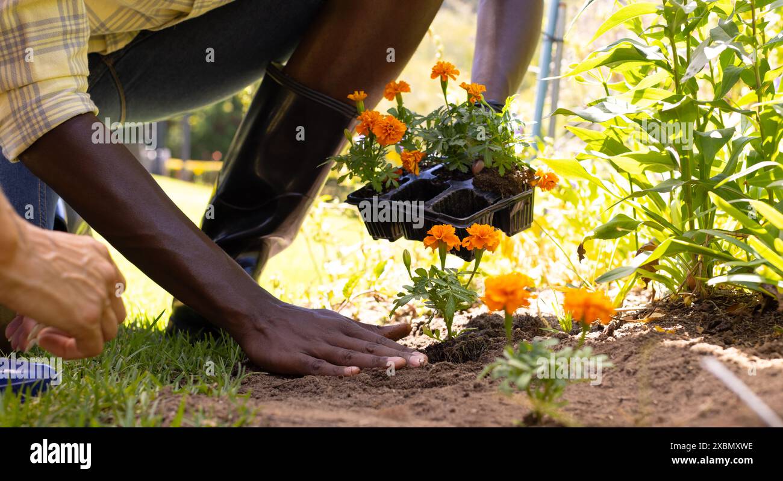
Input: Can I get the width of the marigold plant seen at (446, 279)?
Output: 8.7 centimeters
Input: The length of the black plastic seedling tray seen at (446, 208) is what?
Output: 19.9 centimeters
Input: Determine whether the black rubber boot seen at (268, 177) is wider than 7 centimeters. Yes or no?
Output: yes
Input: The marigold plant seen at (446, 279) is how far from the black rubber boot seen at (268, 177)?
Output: 28.5 centimeters
